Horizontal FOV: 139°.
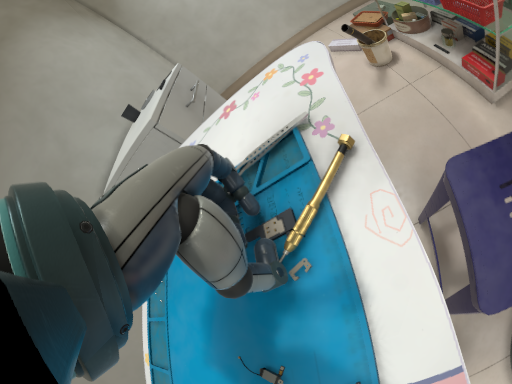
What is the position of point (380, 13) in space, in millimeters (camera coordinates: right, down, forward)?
(845, -1212, 887)

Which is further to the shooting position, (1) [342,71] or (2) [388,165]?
(1) [342,71]

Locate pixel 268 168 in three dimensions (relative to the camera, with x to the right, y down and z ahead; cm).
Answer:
(1.2, -2.3, 20.9)

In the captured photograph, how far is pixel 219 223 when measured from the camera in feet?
0.282

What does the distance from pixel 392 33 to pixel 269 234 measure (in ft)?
4.969

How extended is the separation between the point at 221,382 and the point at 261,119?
0.962 ft

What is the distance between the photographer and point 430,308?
0.251 feet

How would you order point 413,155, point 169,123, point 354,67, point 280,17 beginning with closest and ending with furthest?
point 169,123, point 413,155, point 354,67, point 280,17

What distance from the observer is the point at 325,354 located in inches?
4.00

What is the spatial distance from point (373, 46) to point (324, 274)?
47.39 inches

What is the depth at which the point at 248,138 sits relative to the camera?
258 mm

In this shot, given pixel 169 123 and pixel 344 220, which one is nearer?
pixel 344 220

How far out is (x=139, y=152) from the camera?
0.545 m

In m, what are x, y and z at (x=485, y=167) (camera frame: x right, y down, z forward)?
(0.385, -0.041, 0.201)

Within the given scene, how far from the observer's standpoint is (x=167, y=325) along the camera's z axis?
21.4 centimetres

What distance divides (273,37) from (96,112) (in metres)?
1.574

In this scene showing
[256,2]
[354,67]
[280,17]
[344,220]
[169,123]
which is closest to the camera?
[344,220]

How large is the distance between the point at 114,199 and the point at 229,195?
111mm

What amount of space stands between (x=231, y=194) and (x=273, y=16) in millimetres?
1946

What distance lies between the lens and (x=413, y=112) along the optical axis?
711 mm

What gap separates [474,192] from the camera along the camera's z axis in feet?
0.686

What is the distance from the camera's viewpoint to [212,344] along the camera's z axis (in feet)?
0.528

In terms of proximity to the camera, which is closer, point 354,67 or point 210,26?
point 354,67
